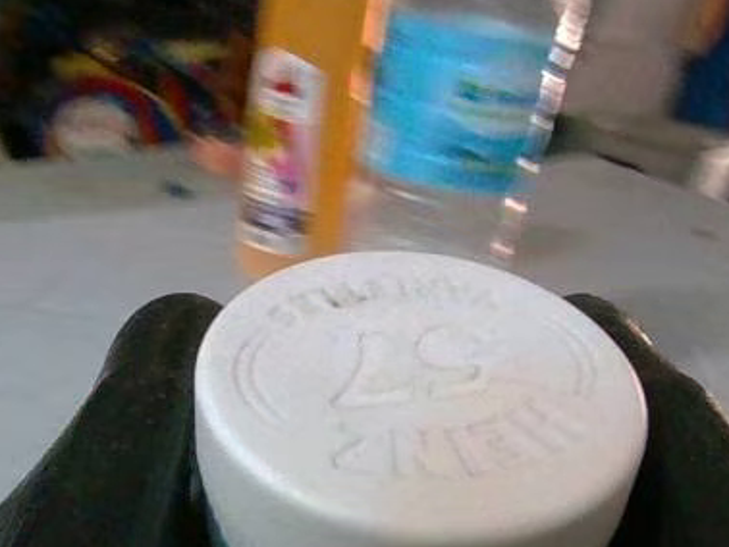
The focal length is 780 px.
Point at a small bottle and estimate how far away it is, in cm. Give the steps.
Pixel: (421, 430)
Edge pixels: (210, 514), (617, 517)
Apparent size = sqrt((617 - 210)**2 + (517 - 514)**2) = 407 px
True size ~ 3.1 cm
Depth = focal length * true size / apparent size = 780 * 3.1 / 407 = 5.9 cm
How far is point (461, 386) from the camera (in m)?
0.064
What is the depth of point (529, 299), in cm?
7.5
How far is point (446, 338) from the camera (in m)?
0.069
